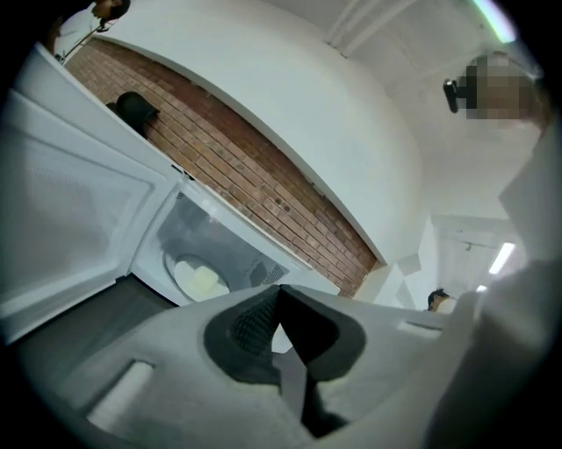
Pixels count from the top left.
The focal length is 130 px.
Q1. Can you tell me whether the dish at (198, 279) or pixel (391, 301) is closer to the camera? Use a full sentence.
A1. The dish at (198, 279) and pixel (391, 301) differ in depth, and the closer of them is the dish at (198, 279).

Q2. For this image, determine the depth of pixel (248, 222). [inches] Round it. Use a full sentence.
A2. From where the picture was taken, pixel (248, 222) is about 10 in away.

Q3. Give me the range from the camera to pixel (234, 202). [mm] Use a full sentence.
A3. Along the camera's viewing axis, pixel (234, 202) is 698 mm out.

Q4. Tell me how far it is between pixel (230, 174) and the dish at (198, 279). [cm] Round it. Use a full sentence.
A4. Between pixel (230, 174) and the dish at (198, 279), the distance is 57 cm.

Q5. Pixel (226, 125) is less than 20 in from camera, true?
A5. no

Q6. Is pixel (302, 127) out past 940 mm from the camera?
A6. no

